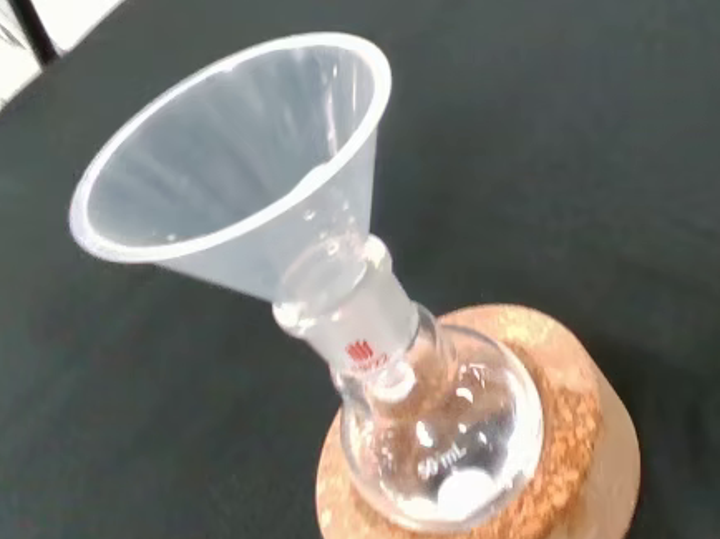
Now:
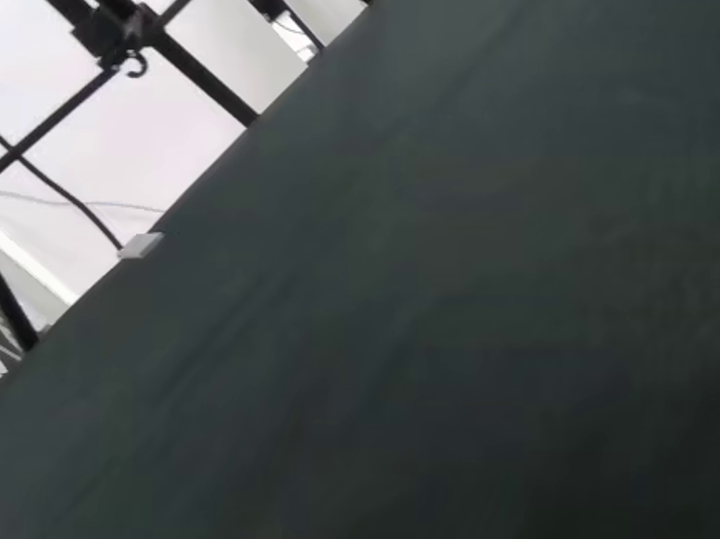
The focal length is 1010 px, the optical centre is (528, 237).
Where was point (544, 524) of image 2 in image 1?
[717, 321]
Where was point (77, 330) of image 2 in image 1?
[139, 34]
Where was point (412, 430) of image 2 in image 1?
[577, 222]
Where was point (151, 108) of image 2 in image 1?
out of view
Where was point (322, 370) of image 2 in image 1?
[467, 148]
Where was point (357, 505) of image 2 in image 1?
[533, 273]
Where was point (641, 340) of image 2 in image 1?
out of view
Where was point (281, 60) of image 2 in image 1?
out of view
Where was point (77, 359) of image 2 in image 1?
[152, 66]
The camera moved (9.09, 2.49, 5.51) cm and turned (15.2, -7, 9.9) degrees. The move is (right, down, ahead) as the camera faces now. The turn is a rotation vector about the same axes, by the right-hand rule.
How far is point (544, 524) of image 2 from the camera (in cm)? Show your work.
In image 1: (717, 321)
Lens distortion: small
With the camera's turn undone = (717, 321) rotated by (-15.2, 7, -9.9) degrees = (901, 561)
Parallax in x = 901 - 544 = 357 px
Pixels from centre = 901 - 528 = 373 px
Depth = (focal length × move right - pixels from centre × move ahead) / parallax = (1010 × 9.09 - 373 × 5.51) / 357 = (9180.9 - 2055.23) / 357 = 7125.67 / 357 = 20.0 cm
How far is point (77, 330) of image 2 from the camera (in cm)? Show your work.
In image 1: (139, 34)
Lens distortion: small
With the camera's turn undone = (139, 34) rotated by (-15.2, 7, -9.9) degrees = (273, 362)
Parallax in x = 273 - 77 = 196 px
Pixels from centre = 273 - 528 = -255 px
Depth = (focal length × move right - pixels from centre × move ahead) / parallax = (1010 × 9.09 - (-255) × 5.51) / 196 = (9180.9 - (-1405.05)) / 196 = 10585.95 / 196 = 54.0 cm
